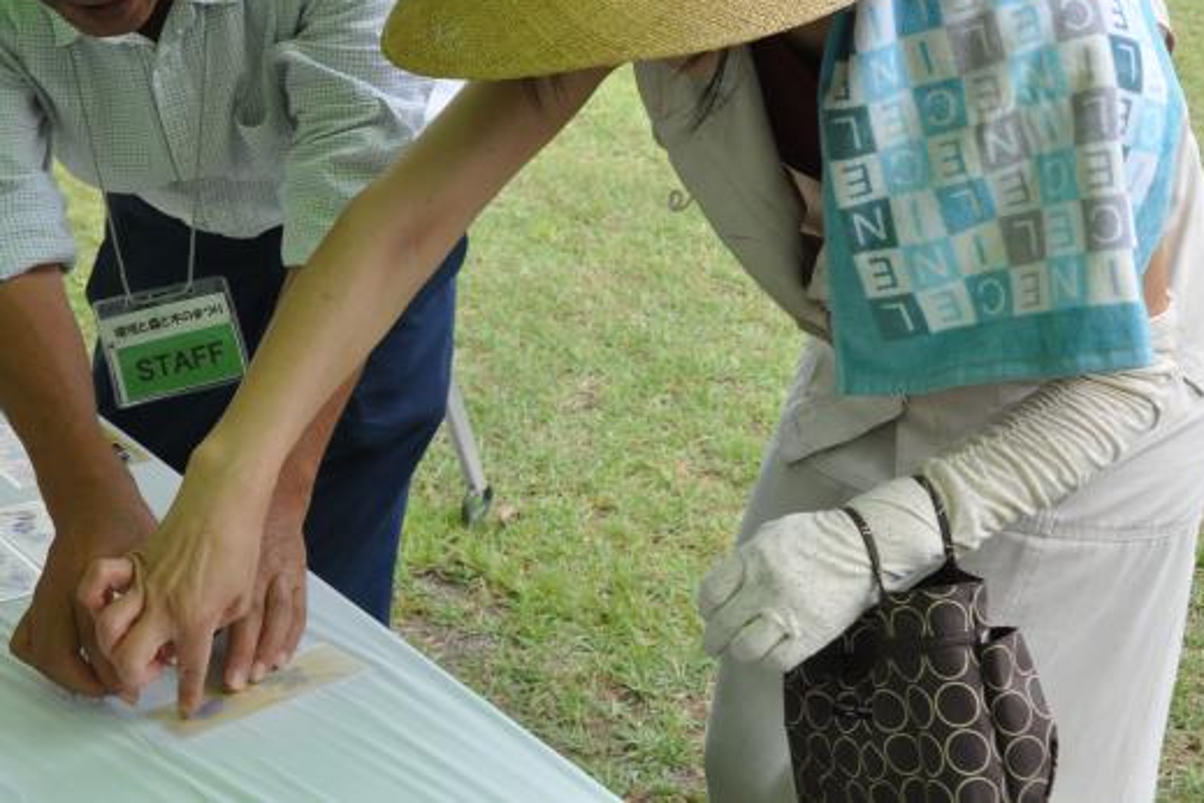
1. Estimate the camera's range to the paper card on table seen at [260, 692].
6.5 feet
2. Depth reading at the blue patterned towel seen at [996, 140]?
5.9 feet
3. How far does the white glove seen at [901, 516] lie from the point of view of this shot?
6.0 feet
